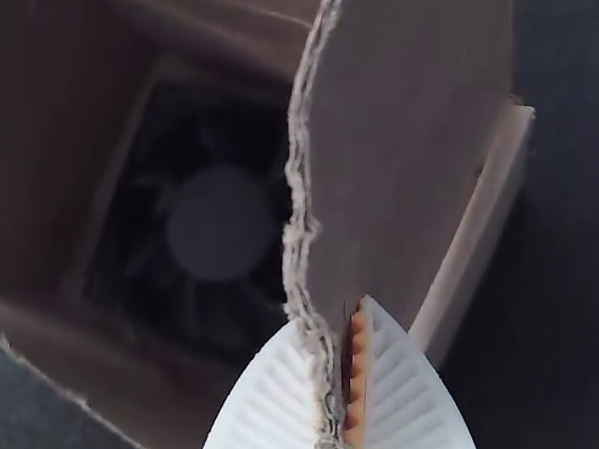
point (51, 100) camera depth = 241 millimeters
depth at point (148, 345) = 264 millimeters
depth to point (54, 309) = 267 millimeters
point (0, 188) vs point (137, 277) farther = point (137, 277)
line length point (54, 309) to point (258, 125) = 117 millimeters
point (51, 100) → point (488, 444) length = 212 millimeters
